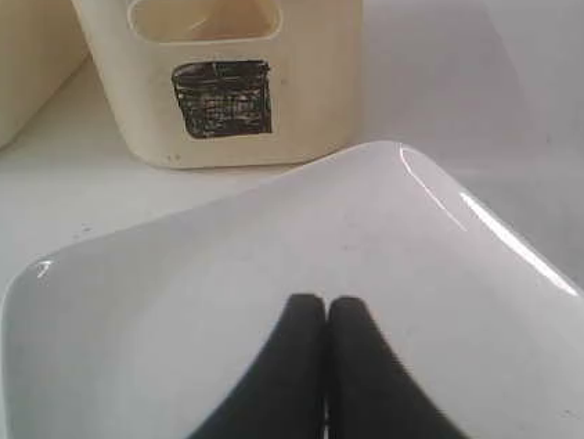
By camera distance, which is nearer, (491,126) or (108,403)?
(108,403)

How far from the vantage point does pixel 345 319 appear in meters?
0.110

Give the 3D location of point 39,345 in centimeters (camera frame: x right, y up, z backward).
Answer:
(-11.6, -5.7, -32.9)

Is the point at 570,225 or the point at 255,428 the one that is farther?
the point at 570,225

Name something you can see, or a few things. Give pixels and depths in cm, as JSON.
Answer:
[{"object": "plate", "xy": [159, 312], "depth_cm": 34.0}]

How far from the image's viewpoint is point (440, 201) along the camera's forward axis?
37.4cm

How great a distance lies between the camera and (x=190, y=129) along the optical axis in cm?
39.5

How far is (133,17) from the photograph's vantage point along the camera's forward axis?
0.336 m

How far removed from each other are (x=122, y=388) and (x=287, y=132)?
0.551ft

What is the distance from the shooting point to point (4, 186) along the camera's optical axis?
17.01 inches

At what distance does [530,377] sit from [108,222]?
9.43 inches

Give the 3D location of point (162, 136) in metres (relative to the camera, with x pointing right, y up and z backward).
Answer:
(-0.076, 0.049, -0.403)

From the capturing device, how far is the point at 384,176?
0.395 metres

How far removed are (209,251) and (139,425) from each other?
10.0 cm

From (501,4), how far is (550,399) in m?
0.412

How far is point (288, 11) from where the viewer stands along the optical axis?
33.0 cm

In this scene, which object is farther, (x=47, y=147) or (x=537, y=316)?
(x=47, y=147)

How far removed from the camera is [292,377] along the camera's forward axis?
0.088 meters
